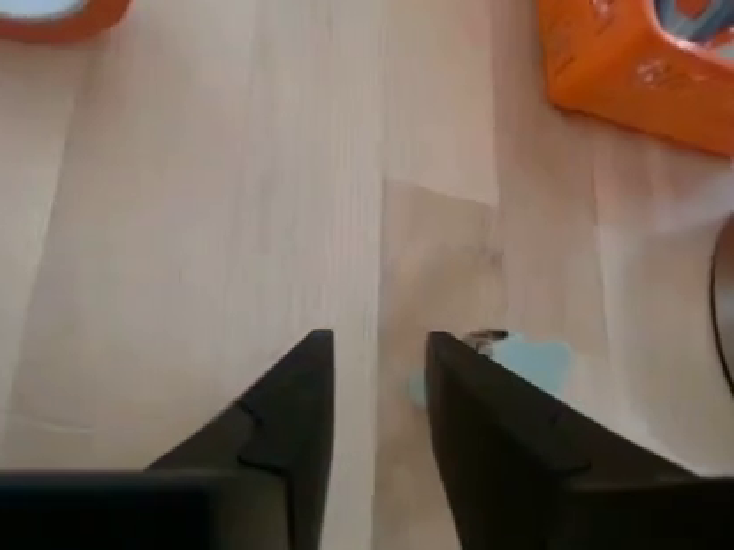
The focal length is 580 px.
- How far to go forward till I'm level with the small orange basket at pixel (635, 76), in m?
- About 0.116 meters.
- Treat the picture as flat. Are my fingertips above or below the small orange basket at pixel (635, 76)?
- Below.
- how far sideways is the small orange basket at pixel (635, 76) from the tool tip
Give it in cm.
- Right by 9.7 centimeters.
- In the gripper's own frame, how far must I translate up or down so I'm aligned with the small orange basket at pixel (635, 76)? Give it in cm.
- Up by 4.6 centimeters.
